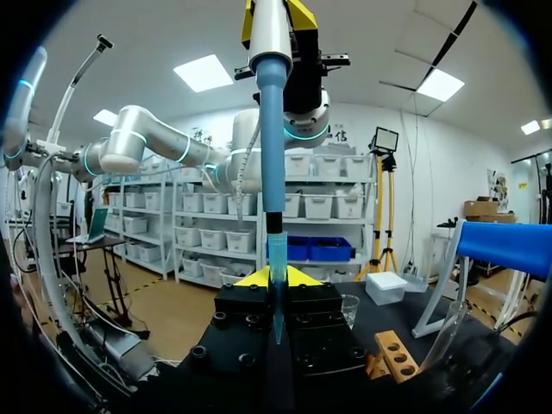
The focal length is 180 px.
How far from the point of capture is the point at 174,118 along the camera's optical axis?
2.754 m

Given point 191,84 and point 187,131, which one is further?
point 187,131

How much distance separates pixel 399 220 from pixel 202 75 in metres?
3.190

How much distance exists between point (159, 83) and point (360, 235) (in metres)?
3.437

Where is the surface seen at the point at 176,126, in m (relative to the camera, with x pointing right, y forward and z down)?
(-1.888, 2.738, -1.371)

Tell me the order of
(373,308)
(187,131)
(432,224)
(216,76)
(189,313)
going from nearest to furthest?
(373,308) < (189,313) < (216,76) < (432,224) < (187,131)

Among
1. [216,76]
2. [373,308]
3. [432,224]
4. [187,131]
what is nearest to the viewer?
[373,308]

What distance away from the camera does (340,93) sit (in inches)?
83.04

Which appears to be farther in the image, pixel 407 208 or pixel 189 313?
pixel 407 208

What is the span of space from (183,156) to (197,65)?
1796mm

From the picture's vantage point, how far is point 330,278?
1.804 meters

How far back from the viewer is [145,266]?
6.824 ft

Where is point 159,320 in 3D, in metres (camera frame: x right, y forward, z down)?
(-1.081, 1.108, 1.075)

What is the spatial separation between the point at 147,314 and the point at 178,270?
92.5 cm

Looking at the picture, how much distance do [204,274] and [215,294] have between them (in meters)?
0.271

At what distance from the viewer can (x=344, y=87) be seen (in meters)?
1.958

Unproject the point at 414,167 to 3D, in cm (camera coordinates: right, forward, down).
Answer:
(199.2, 212.3, -49.7)

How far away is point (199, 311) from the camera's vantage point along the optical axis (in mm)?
1414

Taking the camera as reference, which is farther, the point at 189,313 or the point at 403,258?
the point at 403,258

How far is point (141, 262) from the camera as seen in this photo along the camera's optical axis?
6.889 feet

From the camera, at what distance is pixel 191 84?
182.1 centimetres

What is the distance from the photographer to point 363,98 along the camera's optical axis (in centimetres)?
213.0

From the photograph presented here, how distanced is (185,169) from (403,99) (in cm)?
317.6
